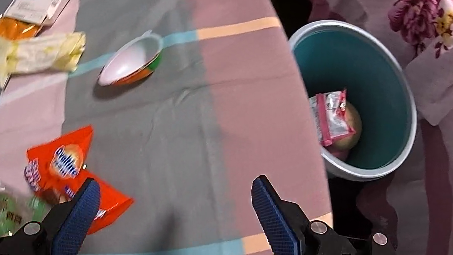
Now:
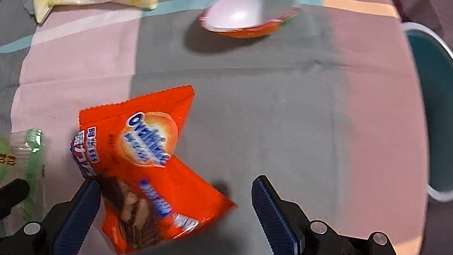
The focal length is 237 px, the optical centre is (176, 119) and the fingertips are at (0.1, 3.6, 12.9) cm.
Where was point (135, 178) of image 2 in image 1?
[61, 186]
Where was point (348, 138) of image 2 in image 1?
[217, 143]
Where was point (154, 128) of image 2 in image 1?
[69, 154]
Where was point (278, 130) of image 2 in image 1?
[157, 145]
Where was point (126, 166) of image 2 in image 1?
[56, 180]
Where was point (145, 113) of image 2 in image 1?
[64, 146]
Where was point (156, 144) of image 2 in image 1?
[70, 164]
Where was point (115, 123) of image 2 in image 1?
[48, 155]
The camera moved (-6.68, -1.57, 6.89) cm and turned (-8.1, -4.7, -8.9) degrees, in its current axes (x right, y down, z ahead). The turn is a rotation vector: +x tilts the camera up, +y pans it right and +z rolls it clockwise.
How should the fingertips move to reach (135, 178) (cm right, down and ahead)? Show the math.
In image 1: (61, 186)
Lens distortion: too large to triangulate
Estimated depth ≈ 11.4 cm
Right of the camera = (x - centre x) * depth / focal length = (135 - 176) * 11.4 / 237 = -2.0 cm
Down from the camera = (y - centre y) * depth / focal length = (178 - 119) * 11.4 / 237 = 2.8 cm
From the fingertips = (right, down, depth) - fingertips = (-2.0, 2.8, 11.4) - (0.1, 3.6, 12.9) = (-2.1, -0.8, -1.5) cm
Would closing now pinch that exact spot? maybe
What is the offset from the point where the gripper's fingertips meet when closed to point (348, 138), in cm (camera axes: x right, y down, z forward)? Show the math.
In image 1: (217, 143)
Lens distortion: too large to triangulate
Estimated depth ≈ 12.9 cm
Right of the camera ≈ 11.6 cm
Down from the camera ≈ 1.3 cm
From the fingertips = (right, down, depth) - fingertips = (11.6, 1.3, 12.9) - (0.1, 3.6, 12.9) = (11.5, -2.3, 0.0) cm
Would closing now pinch that exact spot? no
